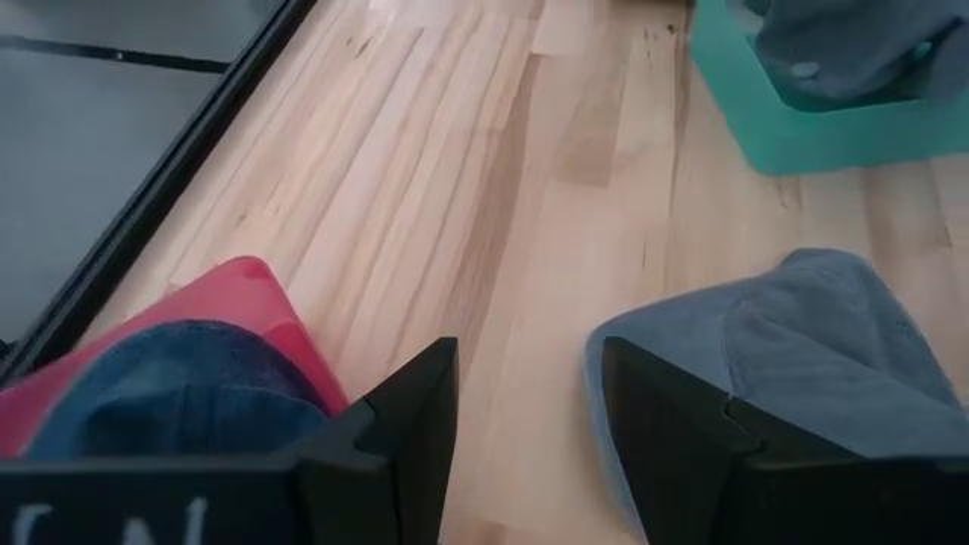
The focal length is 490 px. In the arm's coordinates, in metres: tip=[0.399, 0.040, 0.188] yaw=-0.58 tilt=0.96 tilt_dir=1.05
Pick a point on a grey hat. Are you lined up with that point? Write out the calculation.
Grey hat: pixel (798, 338)
Where the gripper would land if lowered vertically: (534, 512)
Offset right in the picture ≈ 0.145 m
Offset up in the picture ≈ 0.077 m
Picture right, in the arm's axes = (cos(yaw), sin(yaw)) = (cos(-0.58), sin(-0.58)) = (0.836, -0.548)
Picture up, in the arm's axes = (-sin(yaw), cos(yaw)) = (0.548, 0.836)
Move = offset right * picture right + offset up * picture up = 0.145 * (0.836, -0.548) + 0.077 * (0.548, 0.836) = (0.163, -0.015) m
Target = tip + move = (0.399, 0.040) + (0.163, -0.015) = (0.562, 0.025) m
Distance to move = sqrt(0.163^2 + (-0.015)^2) = 0.164 m
Lined up (within 0.02 m)? 0.164 >= 0.02, so no
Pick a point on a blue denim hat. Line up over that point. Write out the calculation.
Blue denim hat: pixel (193, 391)
Where the gripper would land if lowered vertically: (534, 512)
Offset right in the picture ≈ -0.140 m
Offset up in the picture ≈ 0.030 m
Picture right, in the arm's axes = (cos(yaw), sin(yaw)) = (cos(-0.58), sin(-0.58)) = (0.836, -0.548)
Picture up, in the arm's axes = (-sin(yaw), cos(yaw)) = (0.548, 0.836)
Move = offset right * picture right + offset up * picture up = -0.140 * (0.836, -0.548) + 0.030 * (0.548, 0.836) = (-0.101, 0.102) m
Target = tip + move = (0.399, 0.040) + (-0.101, 0.102) = (0.298, 0.142) m
Distance to move = sqrt((-0.101)^2 + 0.102^2) = 0.144 m
Lined up before the move (within 0.02 m)? 0.144 >= 0.02, so no
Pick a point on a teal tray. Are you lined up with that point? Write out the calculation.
Teal tray: pixel (812, 137)
Where the gripper would land if lowered vertically: (534, 512)
Offset right in the picture ≈ 0.202 m
Offset up in the picture ≈ 0.226 m
Picture right, in the arm's axes = (cos(yaw), sin(yaw)) = (cos(-0.58), sin(-0.58)) = (0.836, -0.548)
Picture up, in the arm's axes = (-sin(yaw), cos(yaw)) = (0.548, 0.836)
Move = offset right * picture right + offset up * picture up = 0.202 * (0.836, -0.548) + 0.226 * (0.548, 0.836) = (0.293, 0.078) m
Target = tip + move = (0.399, 0.040) + (0.293, 0.078) = (0.692, 0.118) m
Distance to move = sqrt(0.293^2 + 0.078^2) = 0.303 m
Lined up (within 0.02 m)? 0.303 >= 0.02, so no
